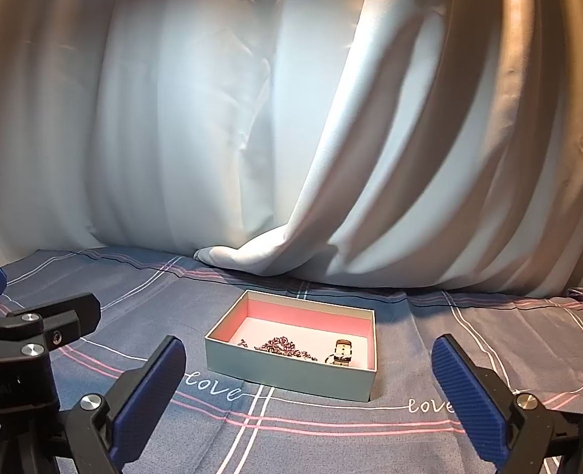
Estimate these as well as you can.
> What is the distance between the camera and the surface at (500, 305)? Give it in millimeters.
Somewhere near 534 mm.
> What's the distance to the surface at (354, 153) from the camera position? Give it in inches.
Its depth is about 17.3 in.
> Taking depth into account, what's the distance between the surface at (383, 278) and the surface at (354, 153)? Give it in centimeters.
Straight line: 24.9 cm.
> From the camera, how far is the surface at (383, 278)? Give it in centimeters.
Estimated at 56.1 cm.
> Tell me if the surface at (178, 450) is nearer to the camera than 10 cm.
no
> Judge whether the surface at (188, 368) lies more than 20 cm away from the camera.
yes
